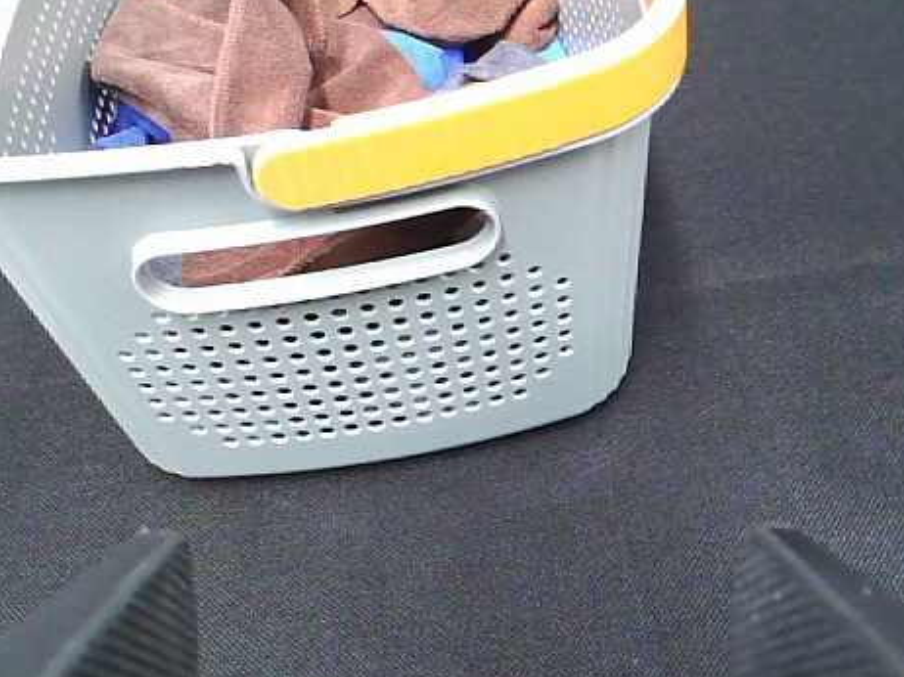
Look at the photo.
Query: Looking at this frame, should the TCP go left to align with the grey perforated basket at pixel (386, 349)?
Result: yes
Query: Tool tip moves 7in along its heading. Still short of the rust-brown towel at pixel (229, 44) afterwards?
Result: yes
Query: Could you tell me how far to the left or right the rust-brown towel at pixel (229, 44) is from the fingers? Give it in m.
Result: left by 0.093
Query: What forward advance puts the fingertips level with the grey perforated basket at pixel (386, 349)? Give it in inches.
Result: 9.4
